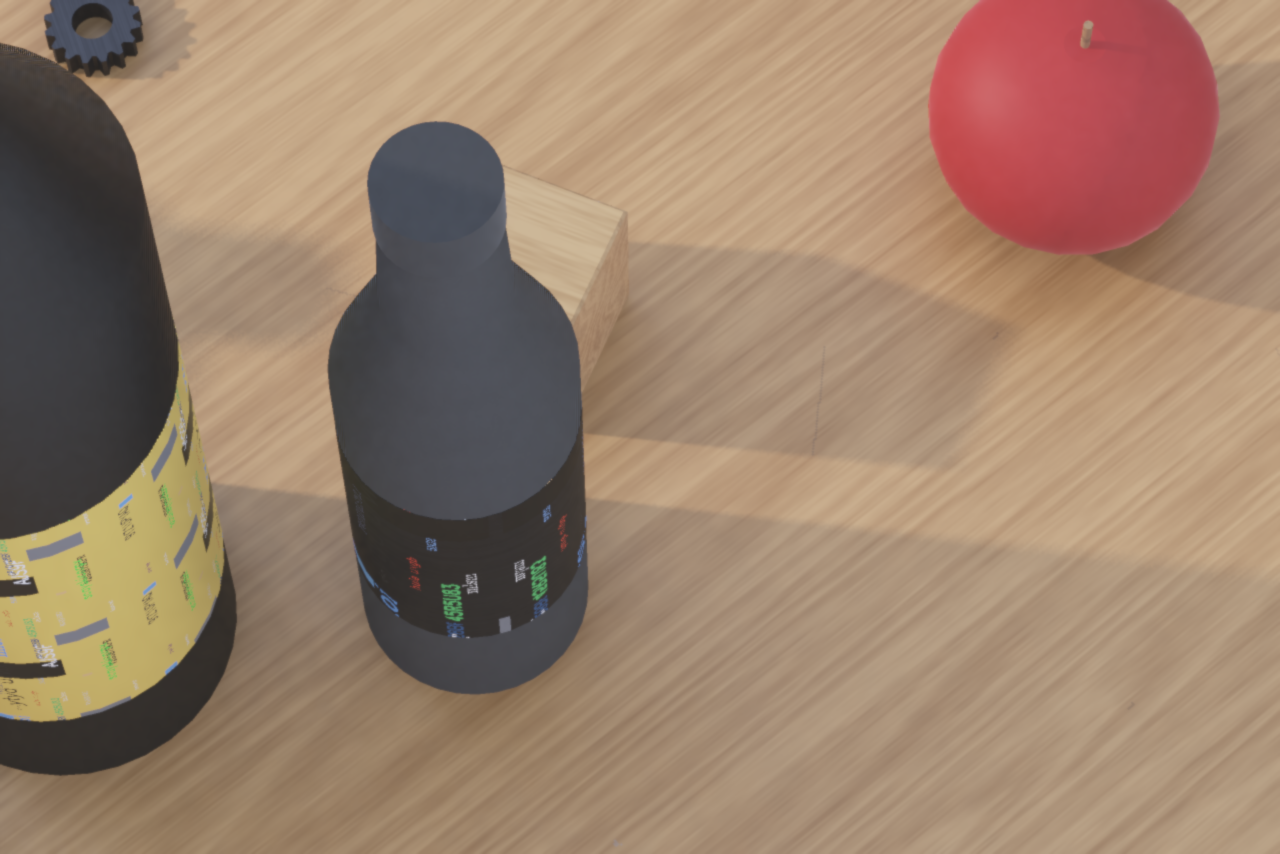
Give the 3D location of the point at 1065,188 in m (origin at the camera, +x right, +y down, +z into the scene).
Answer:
(0.112, -0.063, 1.152)

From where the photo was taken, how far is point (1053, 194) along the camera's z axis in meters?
1.154

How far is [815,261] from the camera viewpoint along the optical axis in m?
1.205

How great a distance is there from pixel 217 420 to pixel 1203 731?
0.277 metres

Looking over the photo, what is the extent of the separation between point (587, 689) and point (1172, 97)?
21.9cm

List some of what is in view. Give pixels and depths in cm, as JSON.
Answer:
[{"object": "bottle", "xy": [459, 427], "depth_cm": 101.4}]

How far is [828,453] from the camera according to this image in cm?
118.1

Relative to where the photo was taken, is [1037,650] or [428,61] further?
[428,61]

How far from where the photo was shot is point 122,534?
40.47 inches

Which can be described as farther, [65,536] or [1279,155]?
[1279,155]

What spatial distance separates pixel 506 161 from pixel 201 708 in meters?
0.181

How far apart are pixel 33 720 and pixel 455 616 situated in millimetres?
110

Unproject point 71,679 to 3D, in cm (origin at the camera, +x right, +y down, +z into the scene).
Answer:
(-14.1, 6.2, 108.4)

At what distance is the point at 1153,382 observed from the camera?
118.9 centimetres

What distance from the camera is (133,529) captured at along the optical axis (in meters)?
1.031

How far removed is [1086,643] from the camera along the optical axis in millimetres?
1157

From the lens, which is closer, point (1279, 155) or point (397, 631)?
point (397, 631)

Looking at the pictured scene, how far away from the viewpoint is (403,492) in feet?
3.409
